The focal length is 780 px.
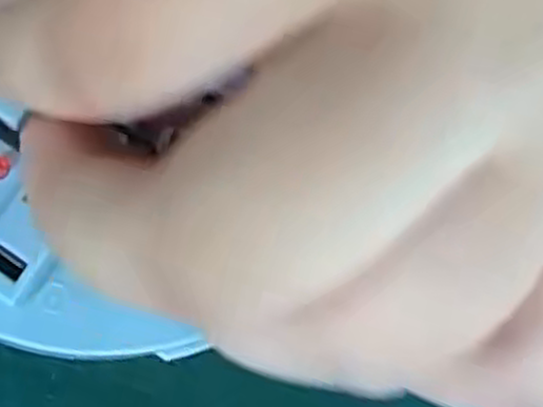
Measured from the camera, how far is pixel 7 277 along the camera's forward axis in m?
0.114

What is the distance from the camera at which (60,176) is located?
9.4 centimetres

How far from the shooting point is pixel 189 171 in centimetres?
7.8

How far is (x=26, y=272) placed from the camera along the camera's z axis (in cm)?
11.5

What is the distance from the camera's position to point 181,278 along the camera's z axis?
7.7 cm
